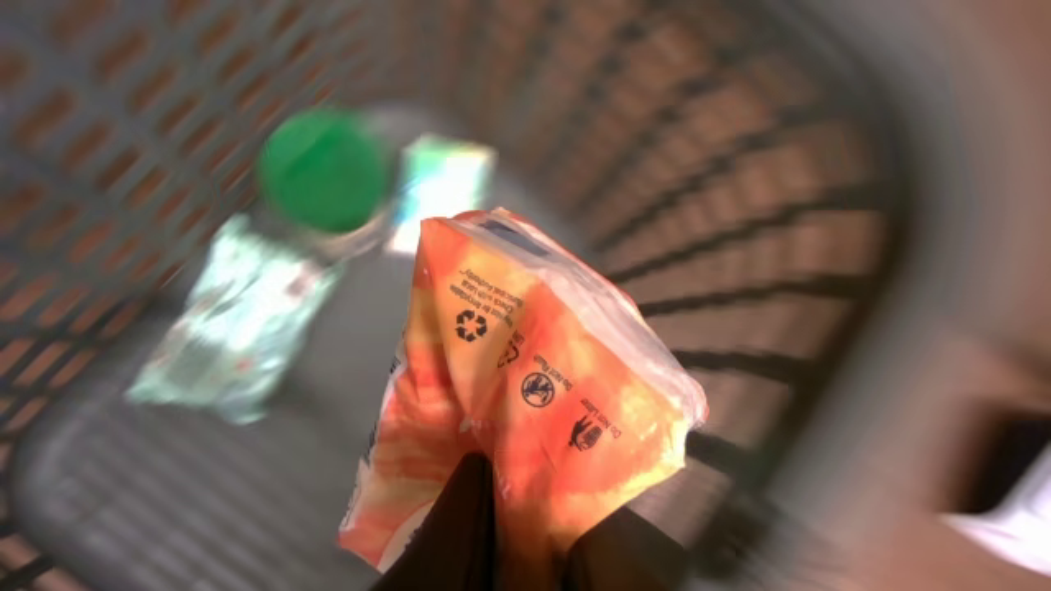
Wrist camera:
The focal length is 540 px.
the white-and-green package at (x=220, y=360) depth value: 317 mm.
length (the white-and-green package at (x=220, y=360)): 109 mm.
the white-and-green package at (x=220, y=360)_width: 68 mm.
